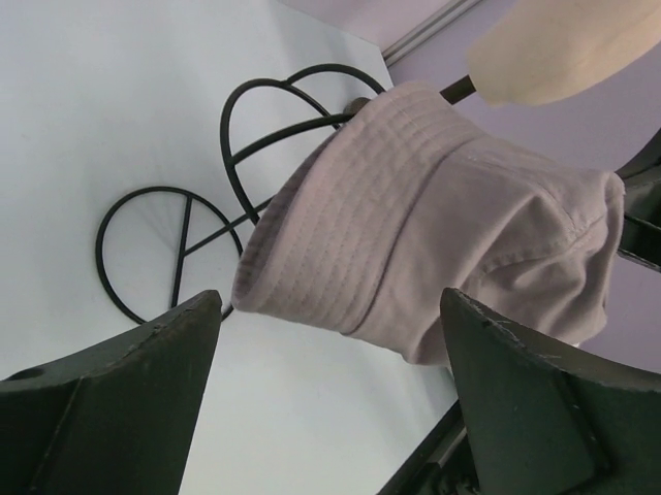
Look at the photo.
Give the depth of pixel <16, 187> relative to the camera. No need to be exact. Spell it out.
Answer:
Thirty centimetres
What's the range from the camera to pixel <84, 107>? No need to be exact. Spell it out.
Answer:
Thirty-five centimetres
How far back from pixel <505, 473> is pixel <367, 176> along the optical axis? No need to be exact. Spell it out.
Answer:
Nine centimetres
